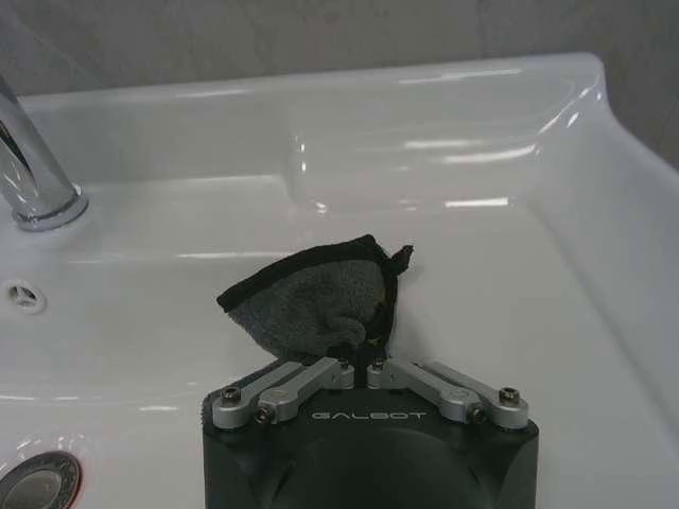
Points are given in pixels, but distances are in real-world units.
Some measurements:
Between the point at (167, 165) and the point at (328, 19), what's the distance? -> roughly 0.168 m
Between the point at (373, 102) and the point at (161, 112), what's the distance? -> roughly 0.161 m
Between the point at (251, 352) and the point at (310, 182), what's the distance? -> roughly 0.132 m
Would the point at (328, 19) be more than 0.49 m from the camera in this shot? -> no
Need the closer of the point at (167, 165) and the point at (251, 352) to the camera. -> The point at (251, 352), it seems.
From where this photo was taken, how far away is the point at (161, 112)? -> Roughly 0.316 m.
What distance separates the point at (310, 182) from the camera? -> Maybe 0.314 m.
